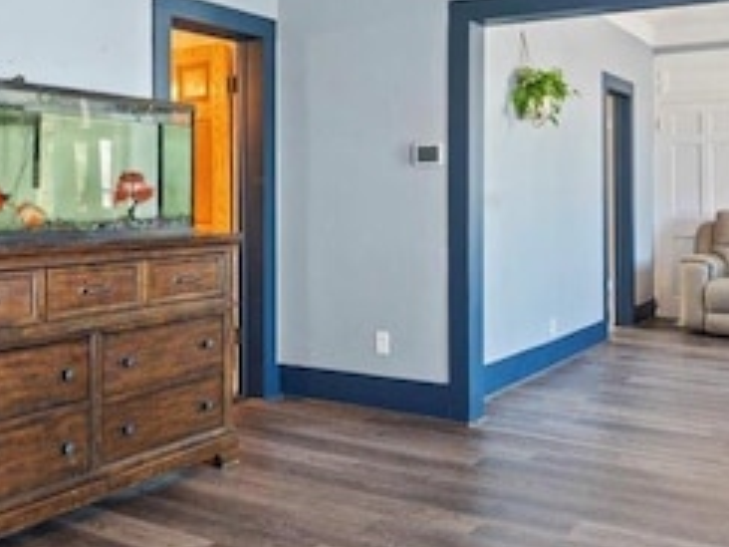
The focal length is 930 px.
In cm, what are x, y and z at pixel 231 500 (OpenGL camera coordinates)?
(-50, -82, -342)

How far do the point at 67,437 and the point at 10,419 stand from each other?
264mm

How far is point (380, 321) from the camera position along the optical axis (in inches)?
191

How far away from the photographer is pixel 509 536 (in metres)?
3.19

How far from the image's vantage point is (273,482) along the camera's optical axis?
364 centimetres

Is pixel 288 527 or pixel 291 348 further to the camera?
pixel 291 348

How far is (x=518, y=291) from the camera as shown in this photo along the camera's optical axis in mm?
5468

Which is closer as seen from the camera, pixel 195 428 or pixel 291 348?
pixel 195 428

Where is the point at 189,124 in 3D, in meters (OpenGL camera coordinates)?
(-0.75, 0.64, -3.84)

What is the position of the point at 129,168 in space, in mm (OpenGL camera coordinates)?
(-929, 412, -3550)

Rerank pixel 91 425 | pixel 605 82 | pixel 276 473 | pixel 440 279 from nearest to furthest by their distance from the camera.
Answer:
1. pixel 91 425
2. pixel 276 473
3. pixel 440 279
4. pixel 605 82

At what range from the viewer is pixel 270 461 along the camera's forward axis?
154 inches

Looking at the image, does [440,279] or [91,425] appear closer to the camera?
[91,425]

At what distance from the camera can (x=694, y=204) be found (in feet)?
27.8

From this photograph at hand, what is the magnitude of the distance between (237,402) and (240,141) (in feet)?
4.59

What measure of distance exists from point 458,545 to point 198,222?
2689 millimetres

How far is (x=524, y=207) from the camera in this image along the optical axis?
5.56 m

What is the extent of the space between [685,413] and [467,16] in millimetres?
2261

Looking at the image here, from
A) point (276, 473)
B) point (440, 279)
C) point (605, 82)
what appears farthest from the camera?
point (605, 82)

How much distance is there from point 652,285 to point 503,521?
5705mm

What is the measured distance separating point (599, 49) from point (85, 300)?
501 cm

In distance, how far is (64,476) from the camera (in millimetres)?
3048

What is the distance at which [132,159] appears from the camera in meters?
3.56
